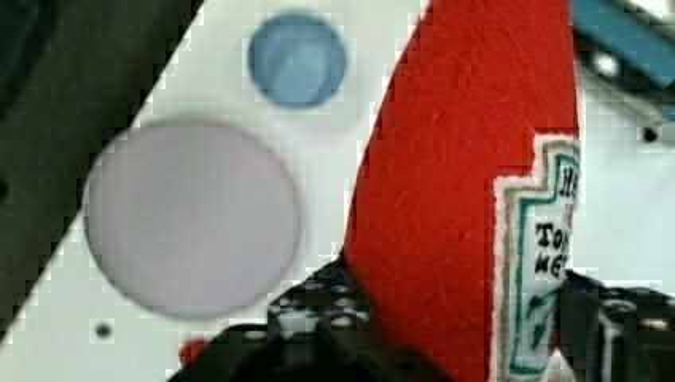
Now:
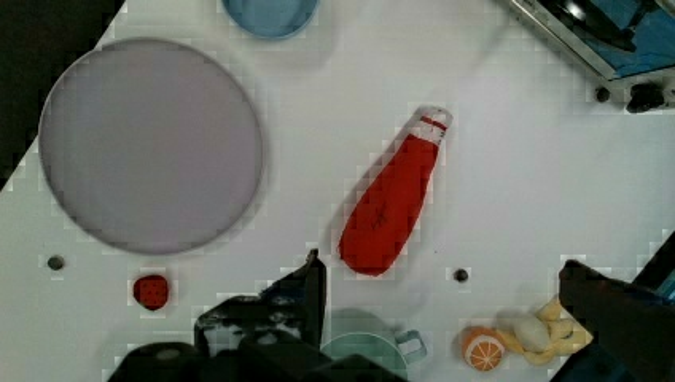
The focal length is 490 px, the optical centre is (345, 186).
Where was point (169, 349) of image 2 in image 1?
on the gripper
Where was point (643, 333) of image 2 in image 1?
on the gripper
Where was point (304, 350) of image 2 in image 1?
on the gripper
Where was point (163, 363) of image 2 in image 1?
on the gripper
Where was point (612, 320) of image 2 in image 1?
on the gripper
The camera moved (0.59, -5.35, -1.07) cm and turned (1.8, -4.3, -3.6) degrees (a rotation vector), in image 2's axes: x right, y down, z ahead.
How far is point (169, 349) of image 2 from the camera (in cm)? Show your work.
Same point in image 1: it moves with the camera, so can't triangulate
Depth ≈ 9.6 cm
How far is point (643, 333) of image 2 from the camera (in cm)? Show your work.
Same point in image 1: it moves with the camera, so can't triangulate
Depth ≈ 12.5 cm
